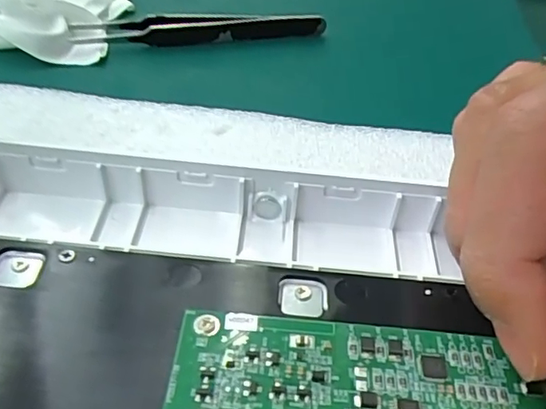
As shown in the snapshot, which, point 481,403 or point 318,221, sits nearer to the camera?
point 481,403

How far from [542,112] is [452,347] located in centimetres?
5.3

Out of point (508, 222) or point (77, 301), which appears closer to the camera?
point (508, 222)

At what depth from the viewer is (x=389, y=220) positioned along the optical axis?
0.513 ft

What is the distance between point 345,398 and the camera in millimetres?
110

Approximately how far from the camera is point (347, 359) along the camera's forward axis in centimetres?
11.7

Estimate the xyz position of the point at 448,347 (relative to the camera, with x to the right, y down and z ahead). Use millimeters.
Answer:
(38, 31, 121)

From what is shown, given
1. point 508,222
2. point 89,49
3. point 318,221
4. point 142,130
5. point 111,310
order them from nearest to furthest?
1. point 508,222
2. point 111,310
3. point 318,221
4. point 142,130
5. point 89,49

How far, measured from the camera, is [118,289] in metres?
0.13

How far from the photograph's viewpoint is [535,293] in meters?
0.10

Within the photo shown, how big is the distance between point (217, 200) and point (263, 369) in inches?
2.28

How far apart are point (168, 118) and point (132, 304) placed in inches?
3.42

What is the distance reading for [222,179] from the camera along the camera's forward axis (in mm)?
153

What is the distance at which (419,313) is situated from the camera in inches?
5.23

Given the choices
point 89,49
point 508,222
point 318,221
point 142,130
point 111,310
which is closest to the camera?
point 508,222

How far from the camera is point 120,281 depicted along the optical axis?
0.13 metres

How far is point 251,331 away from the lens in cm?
12.0

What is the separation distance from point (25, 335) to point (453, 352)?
0.09 metres

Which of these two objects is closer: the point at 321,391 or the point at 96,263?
the point at 321,391

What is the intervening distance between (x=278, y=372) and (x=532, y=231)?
5.7 centimetres

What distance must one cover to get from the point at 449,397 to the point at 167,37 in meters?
0.20

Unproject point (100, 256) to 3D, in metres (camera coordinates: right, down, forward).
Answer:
(-0.043, 0.013, 0.137)

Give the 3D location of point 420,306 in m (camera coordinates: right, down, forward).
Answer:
(0.036, 0.025, 0.134)
